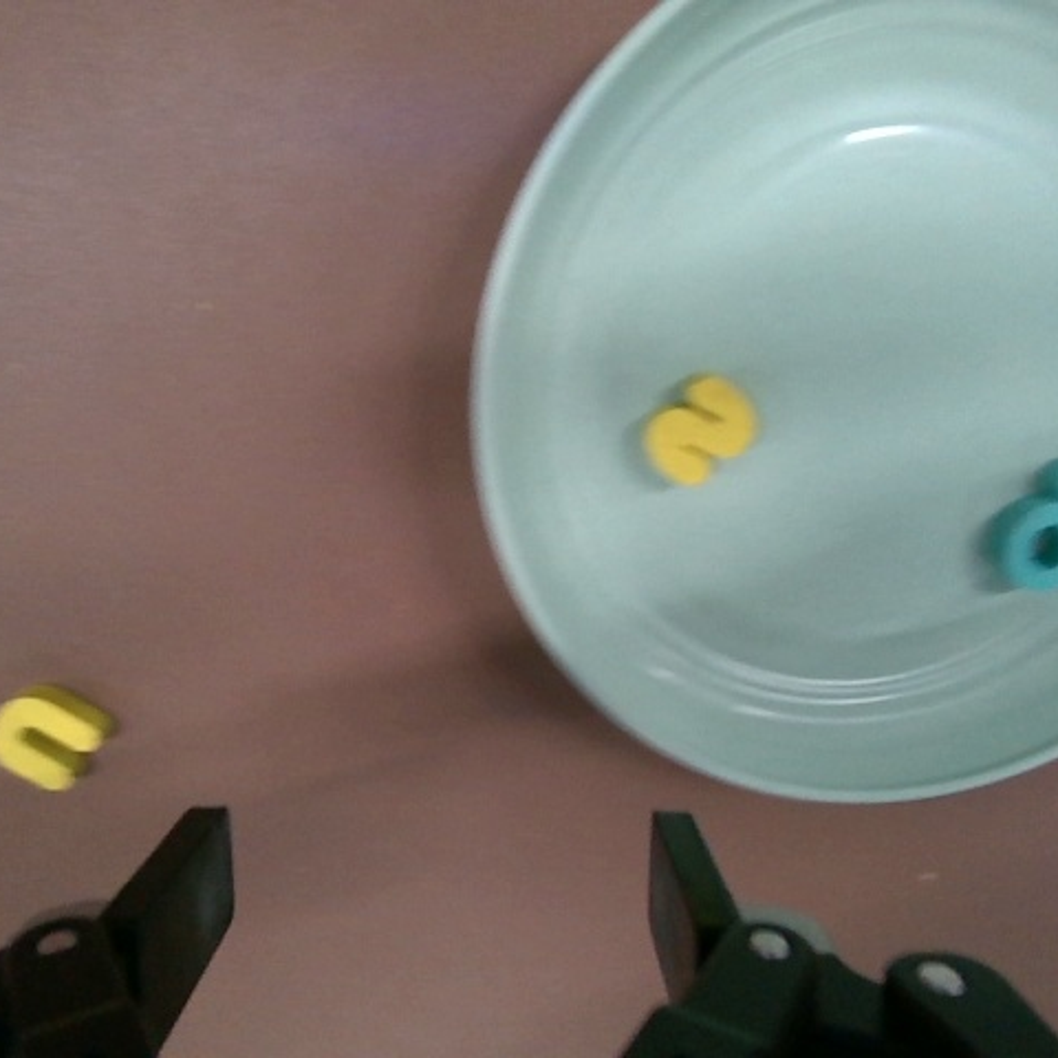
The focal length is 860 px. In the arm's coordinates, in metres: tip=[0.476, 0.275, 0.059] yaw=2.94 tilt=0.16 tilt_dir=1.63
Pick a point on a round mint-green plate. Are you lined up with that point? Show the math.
Round mint-green plate: at (911, 219)
Spot straight below the gripper: (450, 690)
Gap right in the picture ≈ 0.107 m
Gap up in the picture ≈ 0.119 m
Picture right, in the arm's axes = (cos(yaw), sin(yaw)) = (cos(2.94), sin(2.94)) = (-0.980, 0.200)
Picture up, in the arm's axes = (-sin(yaw), cos(yaw)) = (-0.200, -0.980)
Move = gap right × picture right + gap up × picture up = 0.107 × (-0.980, 0.200) + 0.119 × (-0.200, -0.980) = (-0.129, -0.095) m
Goal = tip + move = (0.476, 0.275) + (-0.129, -0.095) = (0.347, 0.180) m
Distance to move = √((-0.129)² + (-0.095)²) = 0.160 m
Lined up (within 0.02 m)? 0.160 ≥ 0.02, so no
